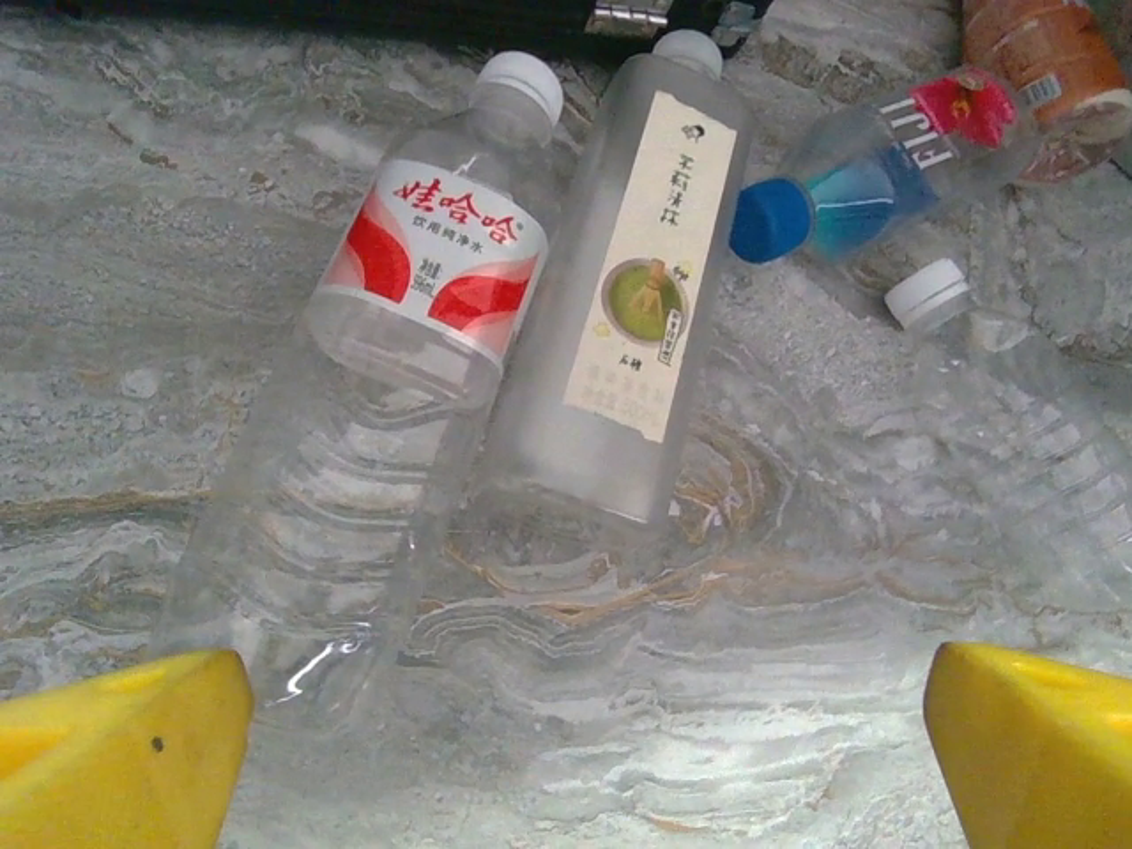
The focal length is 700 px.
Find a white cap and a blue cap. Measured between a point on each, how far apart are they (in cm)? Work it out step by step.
White cap: pixel (513, 69), depth ≈ 24.0 cm
Blue cap: pixel (772, 225), depth ≈ 26.4 cm
Offset in the image plane ≈ 10.8 cm
Depth offset = 26.4 - 24.0 = 2.4 cm
Straight-line distance = √(offset in the image plane² + depth offset²) = √(10.8² + 2.4²) = 11.1 cm
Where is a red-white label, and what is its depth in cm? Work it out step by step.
Location: (437, 246)
Edge pixels: (359, 216), (530, 293)
Apparent span = √((530 - 359)² + (293 - 216)²) = 188 px
Real span ≈ 5.3 cm
Distance from the camera = focal length · real span / apparent span = 700 · 5.3 / 188 = 19.7 cm
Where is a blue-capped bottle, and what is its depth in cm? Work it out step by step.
Location: (878, 167)
Edge pixels: (848, 108), (901, 226)
Apparent span = √((901 - 848)² + (226 - 108)²) = 129 px
Real span ≈ 5.3 cm
Distance from the camera = focal length · real span / apparent span = 700 · 5.3 / 129 = 28.8 cm
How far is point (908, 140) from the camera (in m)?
0.280
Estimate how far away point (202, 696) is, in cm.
8.3
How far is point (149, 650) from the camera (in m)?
0.205
